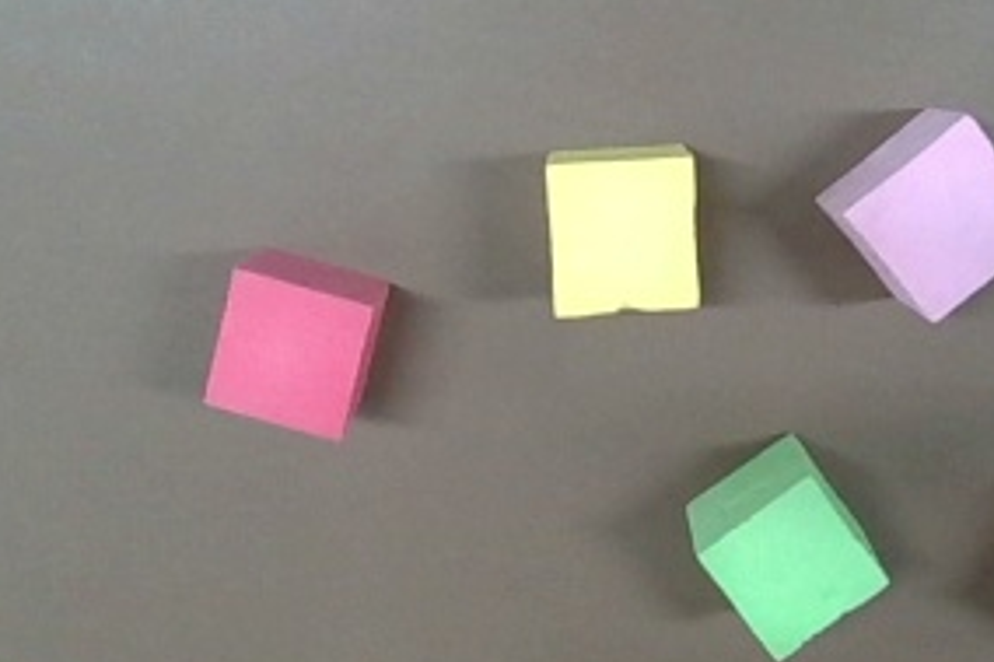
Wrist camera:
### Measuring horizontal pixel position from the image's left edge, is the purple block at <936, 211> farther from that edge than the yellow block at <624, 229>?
Yes

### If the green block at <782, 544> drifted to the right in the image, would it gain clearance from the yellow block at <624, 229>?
Yes

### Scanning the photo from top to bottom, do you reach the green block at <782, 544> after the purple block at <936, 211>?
Yes

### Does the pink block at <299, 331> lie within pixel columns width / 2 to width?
No

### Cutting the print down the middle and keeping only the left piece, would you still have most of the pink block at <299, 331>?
Yes

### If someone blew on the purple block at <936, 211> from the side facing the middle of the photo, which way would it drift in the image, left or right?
Right

